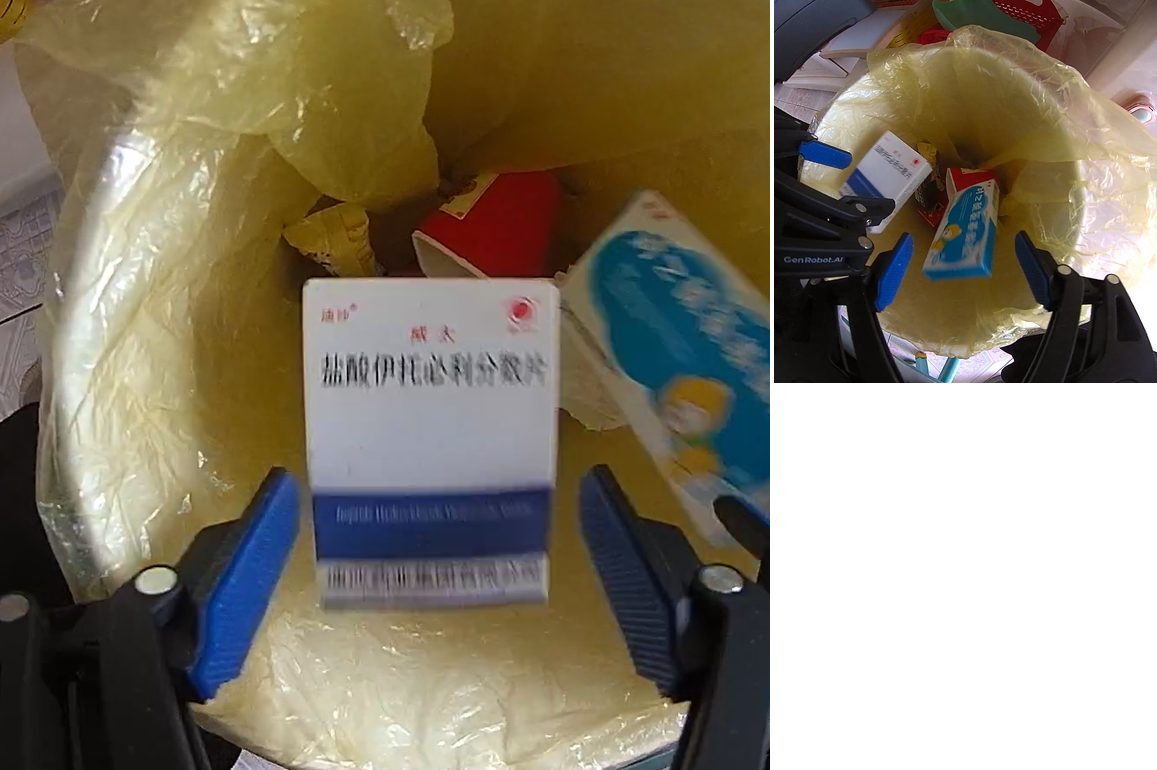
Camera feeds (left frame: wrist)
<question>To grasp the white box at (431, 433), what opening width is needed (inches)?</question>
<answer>Looks like 1.8 inches.</answer>
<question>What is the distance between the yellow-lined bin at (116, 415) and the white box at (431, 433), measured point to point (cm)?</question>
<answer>Estimated: 5.7 centimeters.</answer>
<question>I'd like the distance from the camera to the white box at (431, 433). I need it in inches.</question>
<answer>I'd say 3.7 inches.</answer>
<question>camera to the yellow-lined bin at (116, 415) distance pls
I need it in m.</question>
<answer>About 0.079 meters from the camera.</answer>
